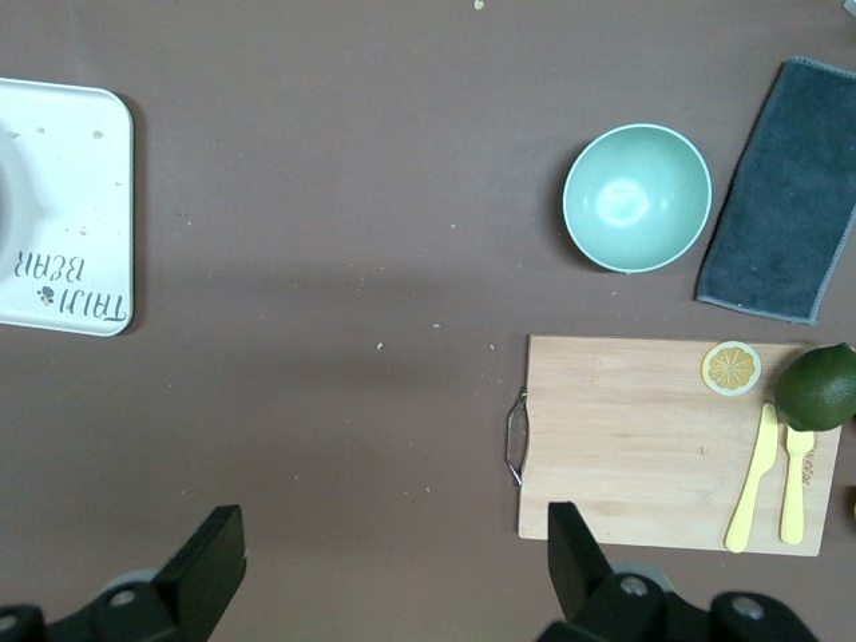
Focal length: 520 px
Within the frame, could more equal-width items be lined up side by side to the left of the plate near [67, 137] than to its right?
a: no
b: yes
a
Would tapping the plate near [67, 137] from the right move it closer to the middle of the image?
a: no
b: yes
a
